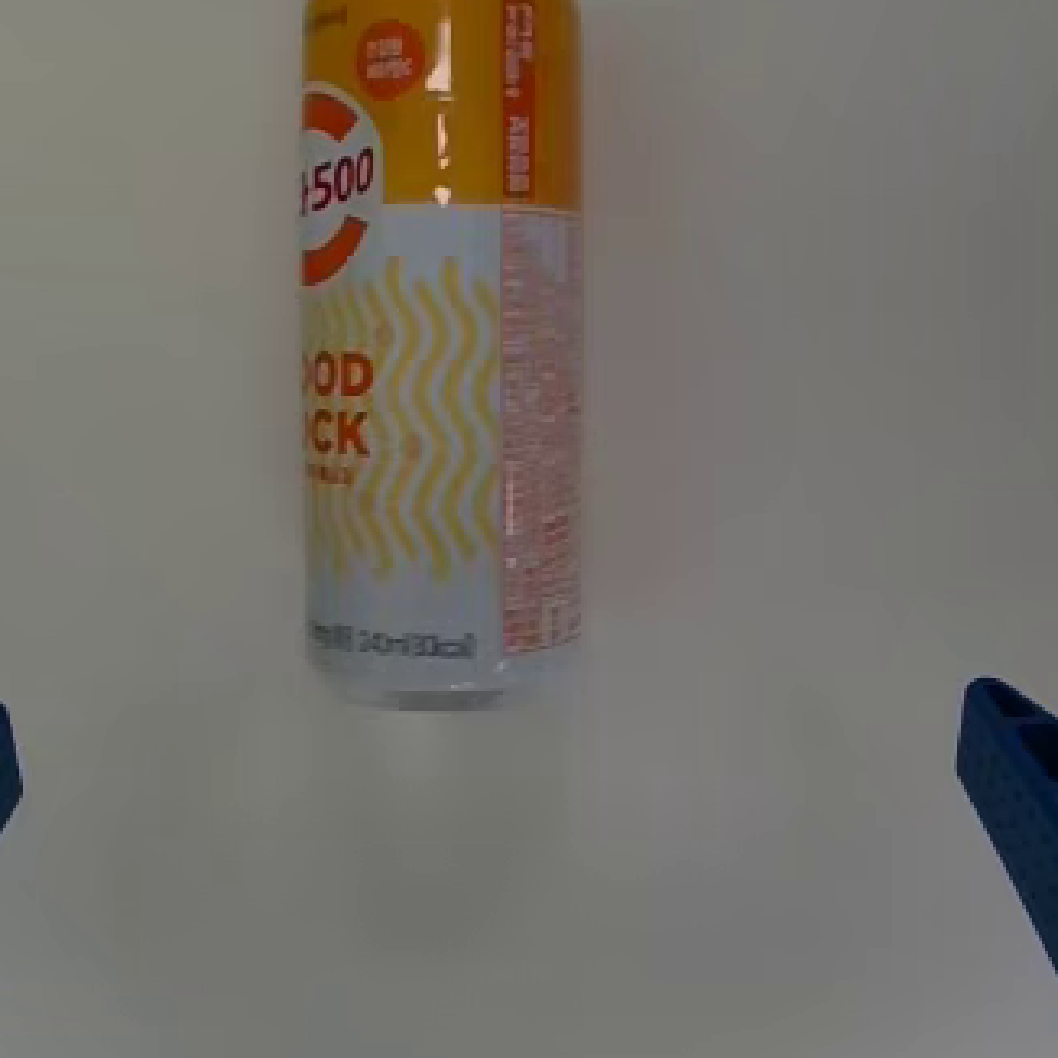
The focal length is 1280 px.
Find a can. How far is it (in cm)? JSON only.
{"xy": [449, 332], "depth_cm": 21.8}
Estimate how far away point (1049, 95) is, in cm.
23.6
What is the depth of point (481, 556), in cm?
22.0
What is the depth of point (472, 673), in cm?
22.0
